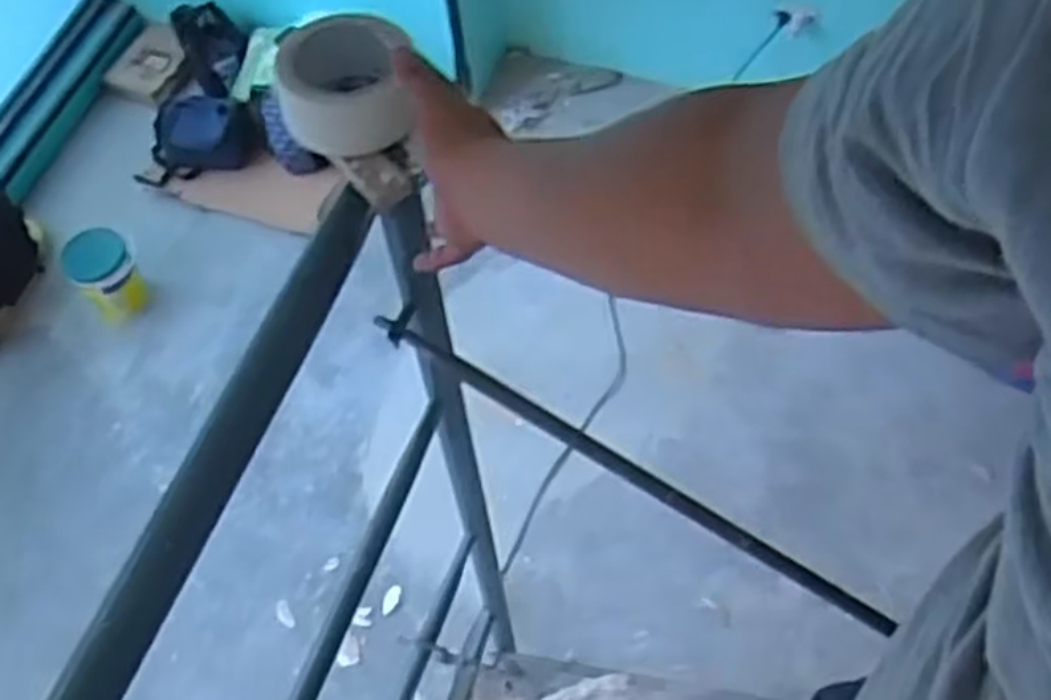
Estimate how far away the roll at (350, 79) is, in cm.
75.6
